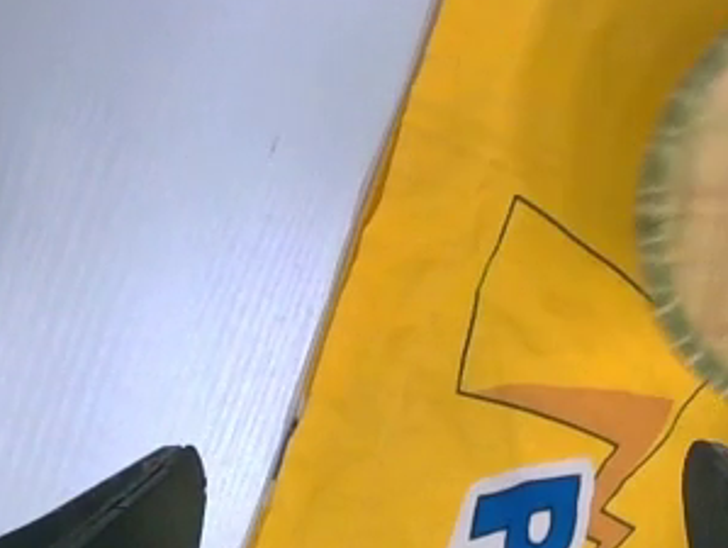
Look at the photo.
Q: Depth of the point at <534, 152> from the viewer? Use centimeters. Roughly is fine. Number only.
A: 41
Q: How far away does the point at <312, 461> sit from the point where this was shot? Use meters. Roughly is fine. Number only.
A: 0.40
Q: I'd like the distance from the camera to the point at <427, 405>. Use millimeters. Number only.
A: 414
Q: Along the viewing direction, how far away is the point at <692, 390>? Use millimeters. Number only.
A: 484
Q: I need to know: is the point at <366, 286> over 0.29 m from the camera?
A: yep
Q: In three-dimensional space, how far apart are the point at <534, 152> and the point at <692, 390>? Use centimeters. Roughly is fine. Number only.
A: 16
